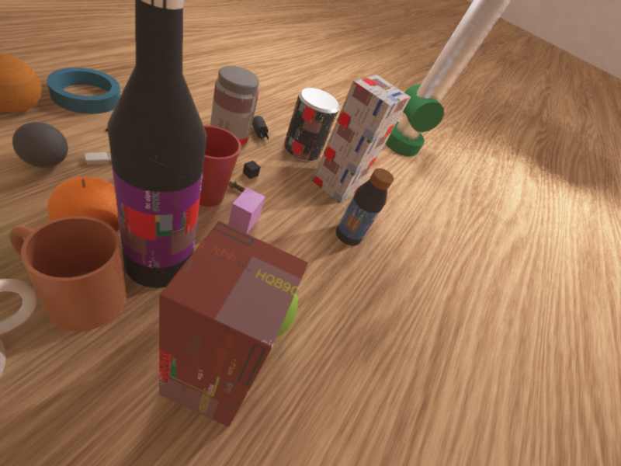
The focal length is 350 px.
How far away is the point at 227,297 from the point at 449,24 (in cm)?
231.7

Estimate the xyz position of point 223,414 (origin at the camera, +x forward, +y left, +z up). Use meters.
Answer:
(0.308, 0.077, -0.161)

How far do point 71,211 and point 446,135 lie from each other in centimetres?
87.8

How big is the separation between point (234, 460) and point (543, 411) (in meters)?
0.396

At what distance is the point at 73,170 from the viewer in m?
0.470

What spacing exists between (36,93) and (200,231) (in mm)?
313

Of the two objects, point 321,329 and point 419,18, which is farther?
point 419,18

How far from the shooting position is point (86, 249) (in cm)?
35.5

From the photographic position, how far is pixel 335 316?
0.446 metres

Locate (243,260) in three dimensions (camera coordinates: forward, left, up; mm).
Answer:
(236, 46, -19)

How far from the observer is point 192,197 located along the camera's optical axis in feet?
1.063

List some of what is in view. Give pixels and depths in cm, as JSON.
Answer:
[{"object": "cup", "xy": [217, 166], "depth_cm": 44.1}, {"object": "block", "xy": [246, 210], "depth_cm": 46.0}, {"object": "bottle", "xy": [364, 207], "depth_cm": 48.5}, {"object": "ball", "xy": [39, 144], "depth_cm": 42.2}]

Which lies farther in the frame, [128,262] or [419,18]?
[419,18]

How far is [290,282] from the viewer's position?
0.237m

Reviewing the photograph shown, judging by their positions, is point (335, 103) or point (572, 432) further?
point (335, 103)

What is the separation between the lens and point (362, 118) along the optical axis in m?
0.504

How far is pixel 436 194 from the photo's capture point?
28.34 inches

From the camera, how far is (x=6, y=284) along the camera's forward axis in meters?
0.273
